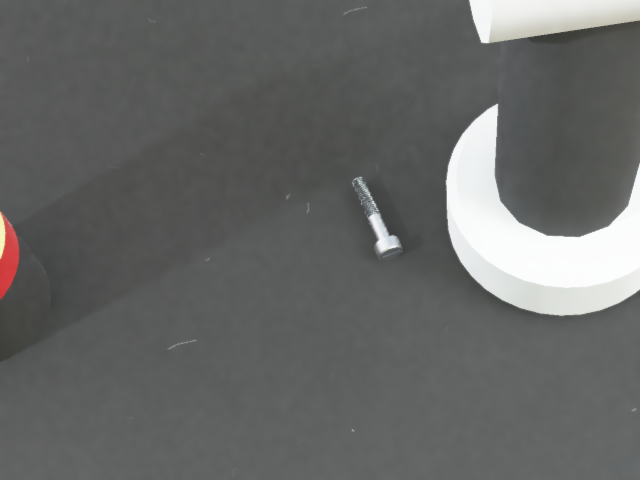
How far from the camera would you say the bolt near (385, 241) is, in cm?
Approximately 46.5 cm.
Depth to the spot at pixel (326, 25), please. Answer in cm.
Approximately 53.8 cm.
How far back from the lens is the spot at pixel (582, 156), in cm?
Approximately 37.7 cm.
Find the real distance, not the image one, between the spot at pixel (326, 25) and the bolt near (385, 241). Answer in cm.
Approximately 13.3 cm.
how far past the spot at pixel (596, 134) is the spot at pixel (536, 235), depth-wise
Answer in cm.
Approximately 6.7 cm.
What's the distance from my viewpoint to the spot at pixel (343, 110), in cm?
Approximately 51.3 cm.
